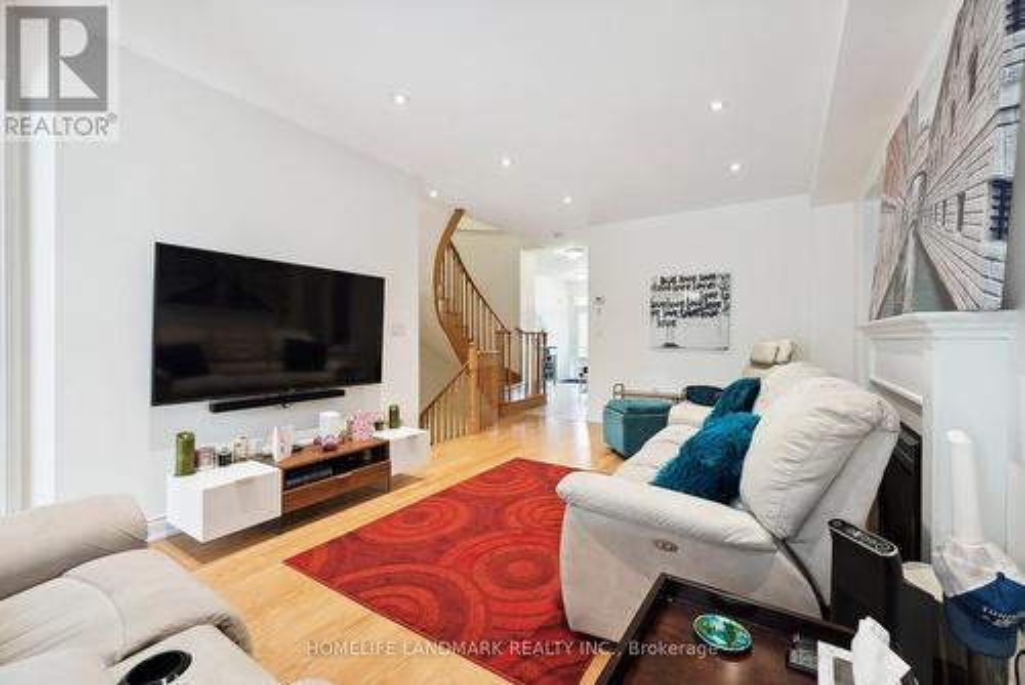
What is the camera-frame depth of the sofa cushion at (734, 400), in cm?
287.3
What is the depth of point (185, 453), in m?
2.289
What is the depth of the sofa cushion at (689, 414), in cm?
326.9
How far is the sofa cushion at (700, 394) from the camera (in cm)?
434.8
